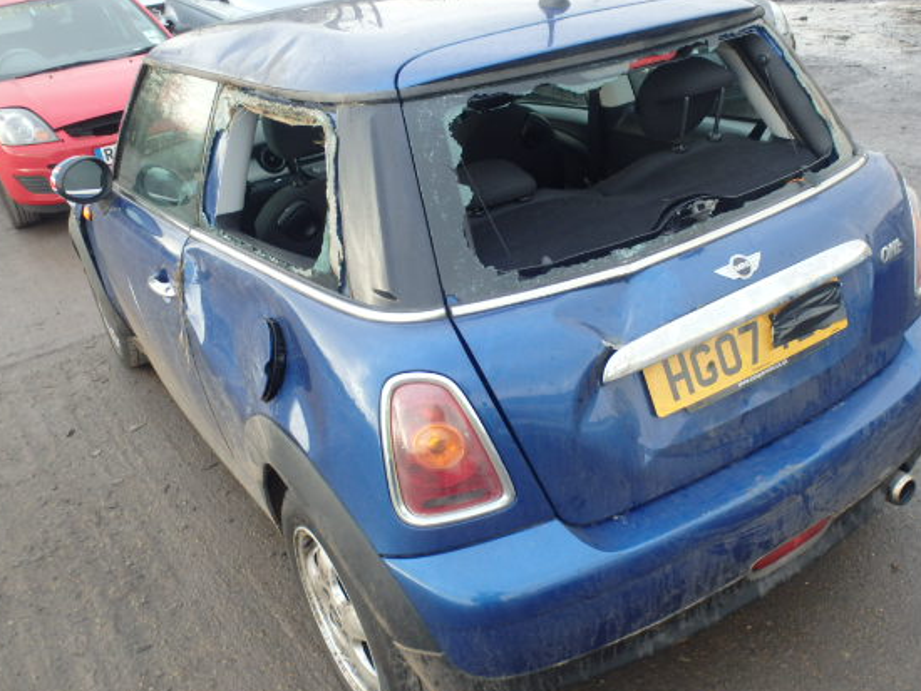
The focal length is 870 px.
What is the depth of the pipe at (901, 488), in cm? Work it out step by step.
Opposite edges: (901, 470), (901, 506)
True size ≈ 8.6 cm
Size in the image = 506 - 470 = 36 px
Depth = focal length × true size / size in the image = 870 × 8.6 / 36 = 207.8 cm
